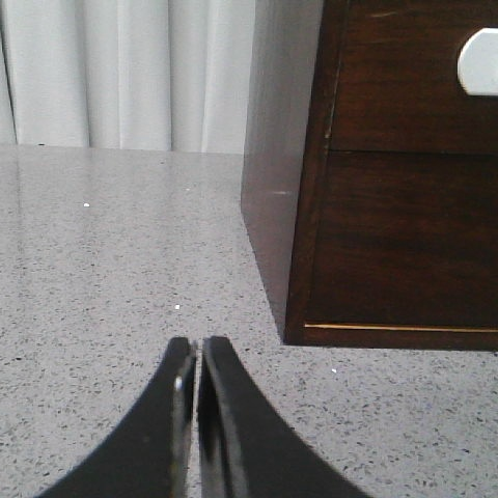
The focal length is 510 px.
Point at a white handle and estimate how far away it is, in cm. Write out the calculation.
Location: (495, 62)
Opposite edges: (494, 28), (494, 95)
Size in the image = 95 - 28 = 67 px
Physical size: about 3.0 cm
Distance from the camera = focal length * physical size / size in the image = 510 * 3.0 / 67 = 22.8 cm
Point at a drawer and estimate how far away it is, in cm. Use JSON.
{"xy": [433, 78], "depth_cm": 24.7}
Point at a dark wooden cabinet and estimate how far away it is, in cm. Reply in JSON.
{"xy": [277, 187], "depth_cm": 32.5}
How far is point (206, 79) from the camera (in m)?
0.72
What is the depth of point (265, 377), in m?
0.27
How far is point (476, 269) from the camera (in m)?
0.28
